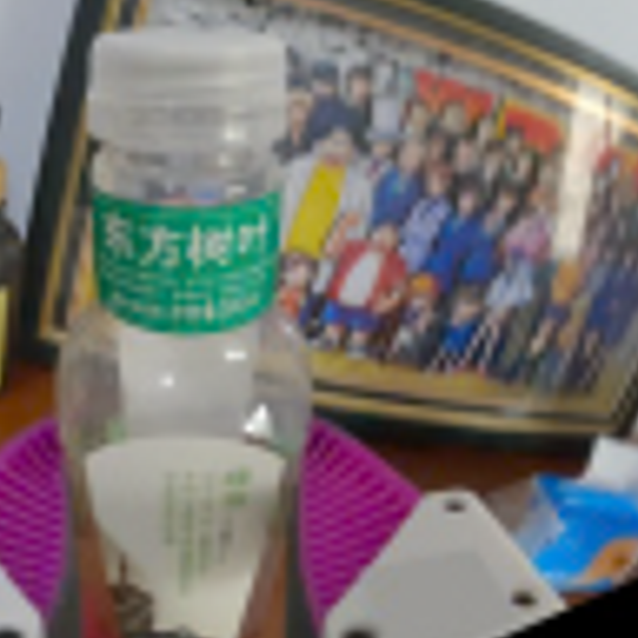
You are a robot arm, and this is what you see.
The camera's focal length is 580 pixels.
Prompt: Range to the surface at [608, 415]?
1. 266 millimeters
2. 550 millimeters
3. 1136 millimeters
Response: 2

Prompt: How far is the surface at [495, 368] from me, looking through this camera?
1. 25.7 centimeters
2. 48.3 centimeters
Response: 2

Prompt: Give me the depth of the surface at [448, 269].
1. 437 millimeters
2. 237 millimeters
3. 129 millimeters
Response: 1

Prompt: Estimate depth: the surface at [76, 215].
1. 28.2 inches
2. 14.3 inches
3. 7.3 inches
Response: 2

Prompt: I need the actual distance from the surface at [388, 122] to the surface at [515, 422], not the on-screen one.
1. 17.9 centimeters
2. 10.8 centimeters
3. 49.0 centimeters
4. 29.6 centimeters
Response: 4

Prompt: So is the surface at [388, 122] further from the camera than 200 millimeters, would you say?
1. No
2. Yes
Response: 2

